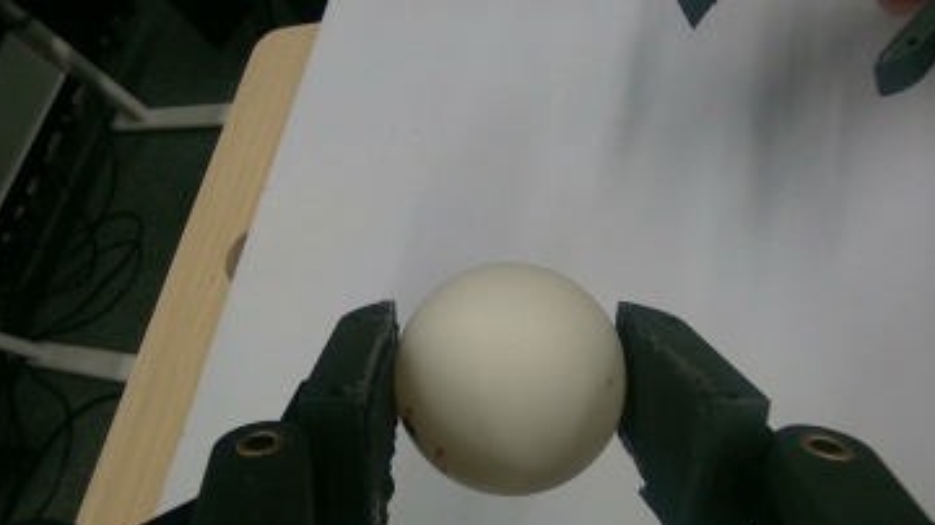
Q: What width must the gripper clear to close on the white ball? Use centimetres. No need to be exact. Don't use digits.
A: three centimetres
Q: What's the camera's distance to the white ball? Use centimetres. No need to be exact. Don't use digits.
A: eight centimetres
